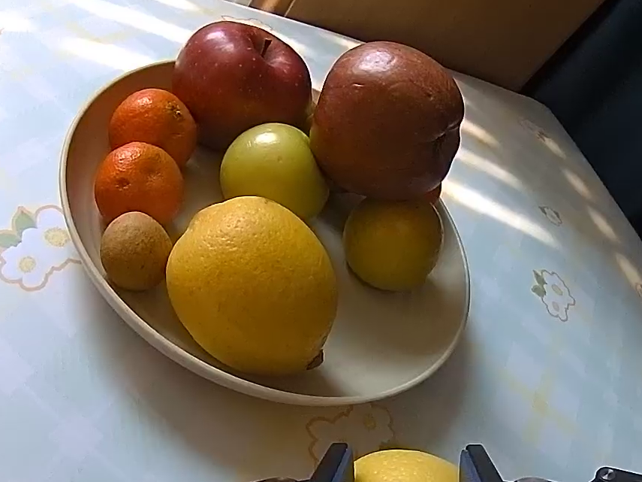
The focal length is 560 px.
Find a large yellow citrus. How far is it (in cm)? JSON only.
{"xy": [253, 289], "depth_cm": 17.1}
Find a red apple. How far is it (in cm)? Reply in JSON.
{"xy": [236, 76], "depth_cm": 21.5}
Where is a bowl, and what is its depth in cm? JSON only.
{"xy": [386, 341], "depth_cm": 25.3}
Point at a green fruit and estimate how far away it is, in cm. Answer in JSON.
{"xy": [269, 161], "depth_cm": 21.2}
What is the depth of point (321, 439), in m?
0.213
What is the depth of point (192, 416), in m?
0.186
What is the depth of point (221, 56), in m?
0.211
